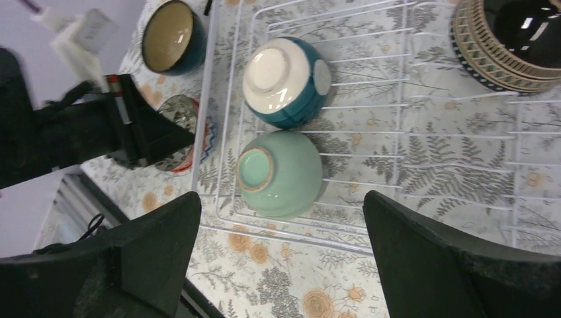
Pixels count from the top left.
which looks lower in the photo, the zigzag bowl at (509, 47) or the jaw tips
In the photo, the jaw tips appear lower than the zigzag bowl at (509, 47).
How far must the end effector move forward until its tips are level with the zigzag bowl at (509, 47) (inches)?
That'd be 4.8 inches.
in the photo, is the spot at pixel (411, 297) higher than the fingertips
No.
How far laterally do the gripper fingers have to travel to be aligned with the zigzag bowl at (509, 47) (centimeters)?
Maybe 17.1 centimeters right.
